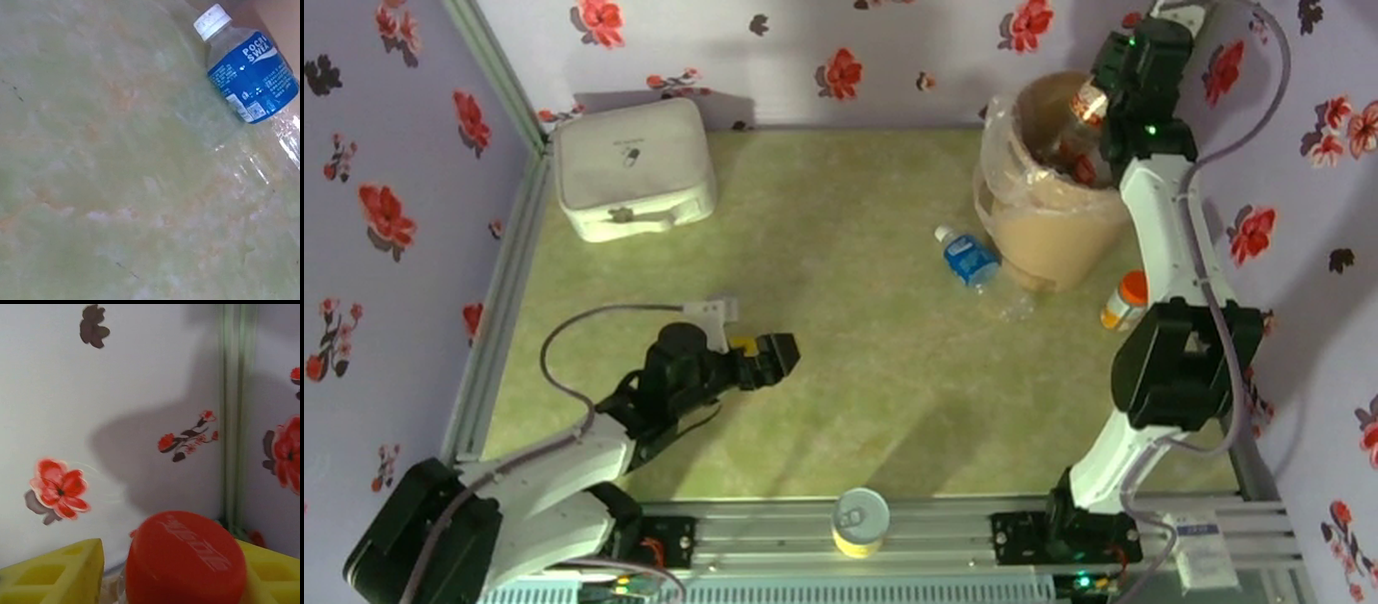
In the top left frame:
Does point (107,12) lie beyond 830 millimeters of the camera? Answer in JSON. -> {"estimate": false}
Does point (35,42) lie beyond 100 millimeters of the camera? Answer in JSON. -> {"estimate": true}
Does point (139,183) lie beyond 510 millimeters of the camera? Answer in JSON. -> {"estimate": false}
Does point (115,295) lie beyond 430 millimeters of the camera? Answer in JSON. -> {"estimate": false}
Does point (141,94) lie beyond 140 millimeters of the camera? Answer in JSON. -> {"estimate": true}
